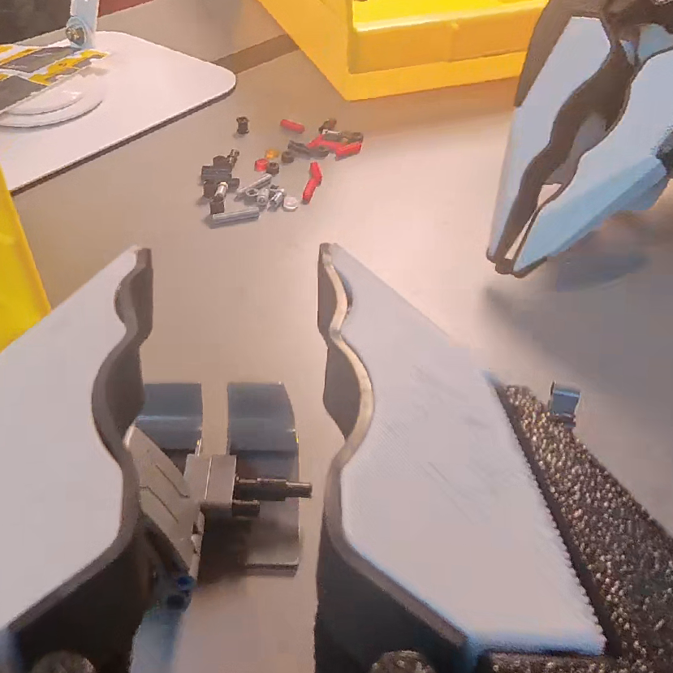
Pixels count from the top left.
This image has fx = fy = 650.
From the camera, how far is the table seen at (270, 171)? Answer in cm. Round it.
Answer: roughly 35 cm
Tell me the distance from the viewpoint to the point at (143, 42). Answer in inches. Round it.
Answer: roughly 19 in
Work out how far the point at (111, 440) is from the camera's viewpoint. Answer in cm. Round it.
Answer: roughly 8 cm
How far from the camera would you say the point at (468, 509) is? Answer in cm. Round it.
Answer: roughly 8 cm
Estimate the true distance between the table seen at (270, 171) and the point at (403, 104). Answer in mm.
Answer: roughly 120 mm
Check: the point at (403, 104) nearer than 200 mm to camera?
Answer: no
